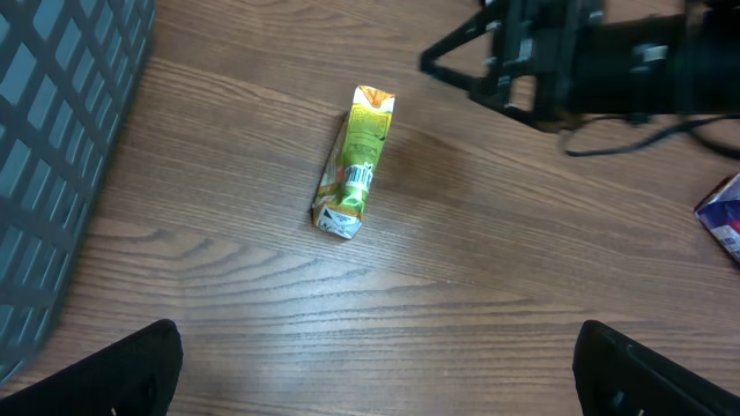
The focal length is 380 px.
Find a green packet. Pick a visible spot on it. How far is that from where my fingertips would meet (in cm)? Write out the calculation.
Where the fingertips would meet: at (367, 341), depth ≈ 9.5 cm
Green packet: at (340, 201), depth ≈ 30.8 cm
Ahead = object depth - fingertip depth = 30.8 - 9.5 = 21.3 cm
Right of the fingertips ≈ -2.4 cm
Down from the fingertips ≈ -3.9 cm
Total distance = sqrt(ahead^2 + right^2 + down^2) = sqrt(21.3^2 + (-2.4)^2 + (-3.9)^2) = 21.8 cm
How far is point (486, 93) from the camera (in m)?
0.236
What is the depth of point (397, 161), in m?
0.391
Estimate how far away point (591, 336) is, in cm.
8.4
